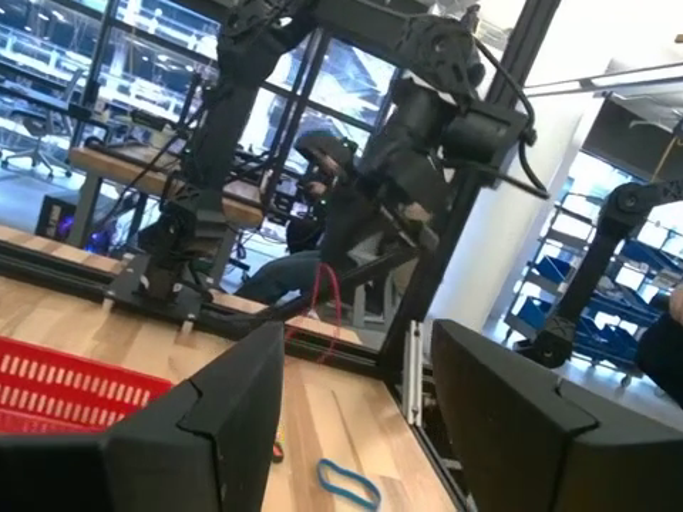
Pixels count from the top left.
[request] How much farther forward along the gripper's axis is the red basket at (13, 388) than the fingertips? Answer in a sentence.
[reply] For the fingertips to be even with the red basket at (13, 388), the arm must advance 8.4 inches.
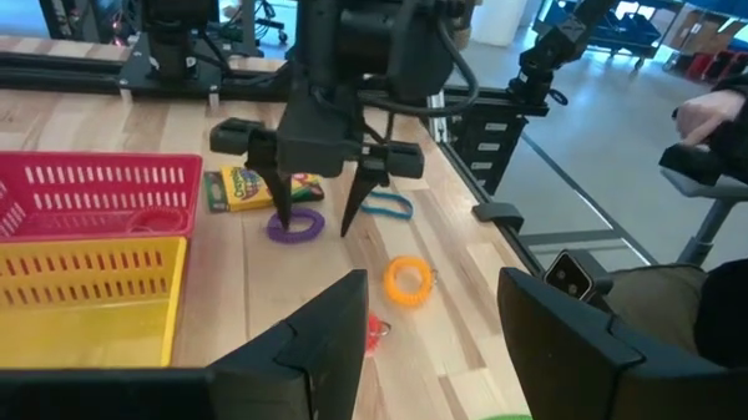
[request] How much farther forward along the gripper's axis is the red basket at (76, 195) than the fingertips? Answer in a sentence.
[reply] For the fingertips to be even with the red basket at (76, 195), the arm must advance 9.4 inches.
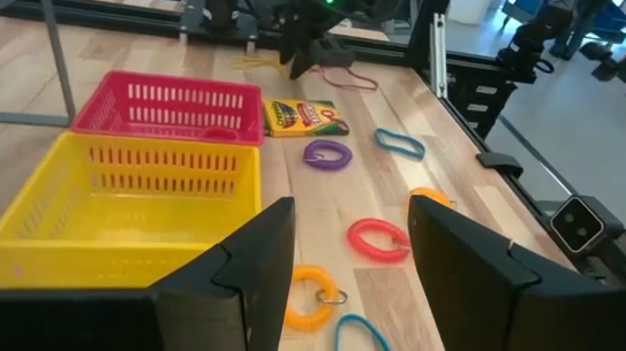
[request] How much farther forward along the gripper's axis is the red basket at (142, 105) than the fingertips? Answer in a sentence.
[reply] For the fingertips to be even with the red basket at (142, 105), the arm must advance 11.4 inches.
